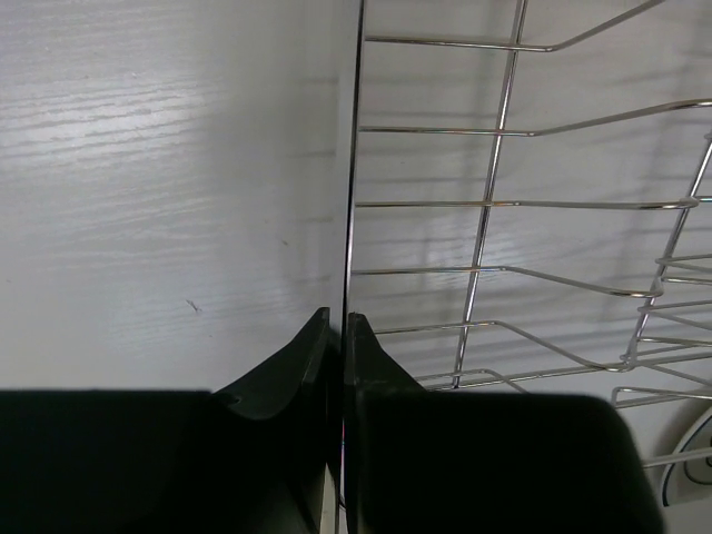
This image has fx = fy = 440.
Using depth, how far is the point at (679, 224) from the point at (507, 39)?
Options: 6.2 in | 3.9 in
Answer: 6.2 in
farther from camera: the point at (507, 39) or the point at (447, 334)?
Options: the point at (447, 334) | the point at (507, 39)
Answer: the point at (447, 334)
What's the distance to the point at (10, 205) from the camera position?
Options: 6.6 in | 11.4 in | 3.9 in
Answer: 6.6 in
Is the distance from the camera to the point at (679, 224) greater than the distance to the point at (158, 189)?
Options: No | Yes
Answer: Yes
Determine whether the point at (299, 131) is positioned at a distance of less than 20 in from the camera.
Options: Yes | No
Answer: Yes
